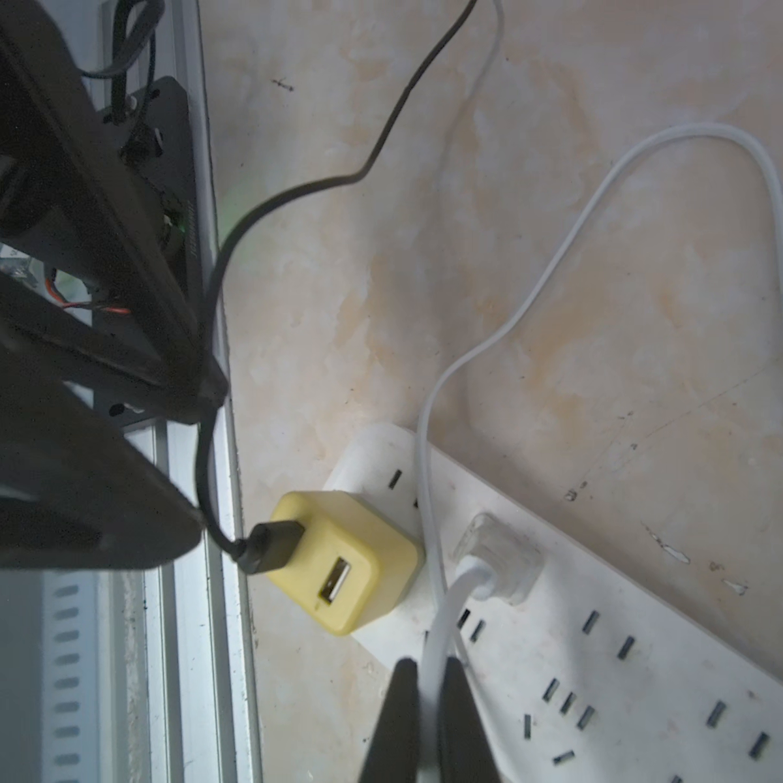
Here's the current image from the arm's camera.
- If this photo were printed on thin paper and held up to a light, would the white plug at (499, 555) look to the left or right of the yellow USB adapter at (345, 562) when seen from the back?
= left
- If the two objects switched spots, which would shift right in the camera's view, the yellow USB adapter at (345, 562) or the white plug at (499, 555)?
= the yellow USB adapter
